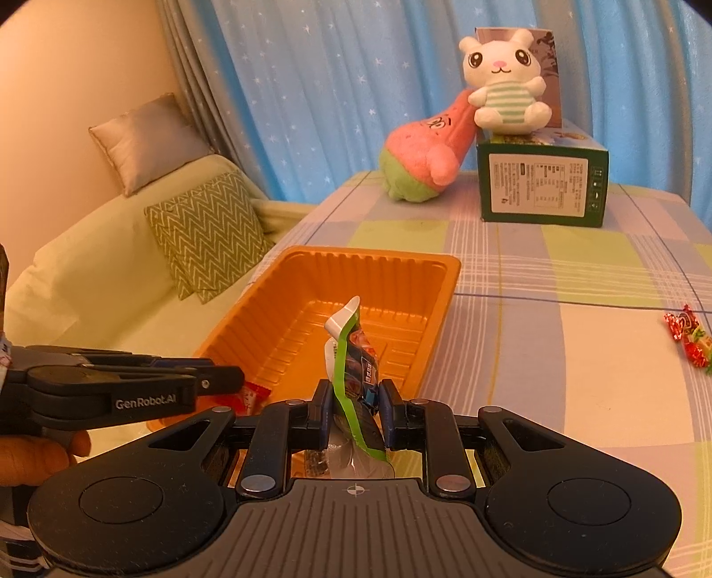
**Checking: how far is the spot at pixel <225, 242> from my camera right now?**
approx. 44.7 inches

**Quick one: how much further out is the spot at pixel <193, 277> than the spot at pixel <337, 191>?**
approx. 15.6 inches

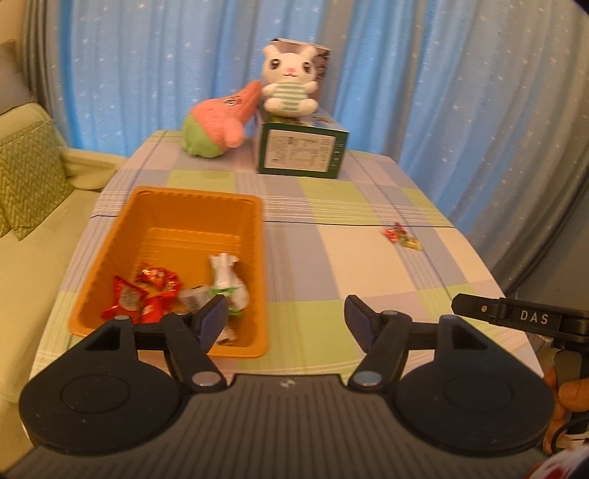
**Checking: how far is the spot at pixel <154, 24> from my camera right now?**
approx. 27.7 inches

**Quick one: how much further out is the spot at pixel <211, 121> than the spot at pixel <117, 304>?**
approx. 12.6 inches

